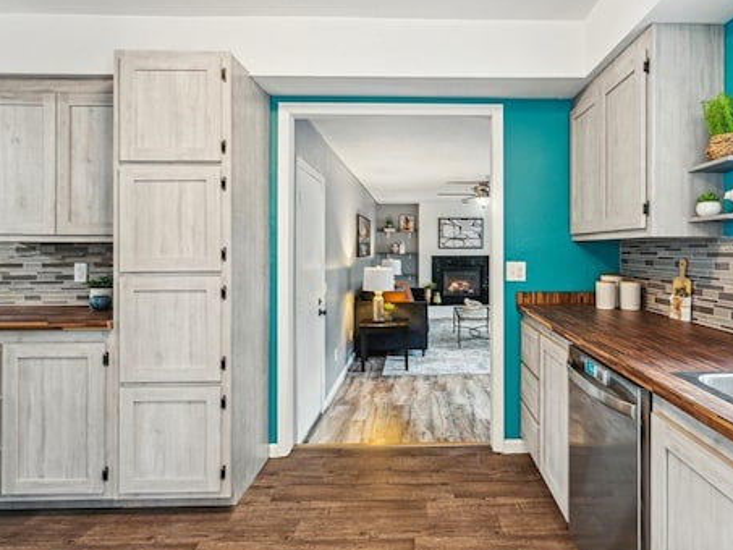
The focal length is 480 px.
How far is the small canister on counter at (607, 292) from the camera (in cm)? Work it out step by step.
Endpoints: (607, 274), (607, 310)
Real size ≈ 20.5 cm
Apparent size = 310 − 274 = 36 px
Depth = focal length × real size / apparent size = 480 × 20.5 / 36 = 273.3 cm
